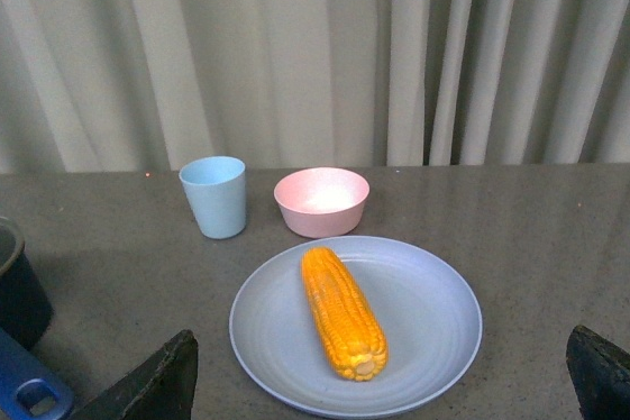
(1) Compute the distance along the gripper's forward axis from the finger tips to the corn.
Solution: 189 millimetres.
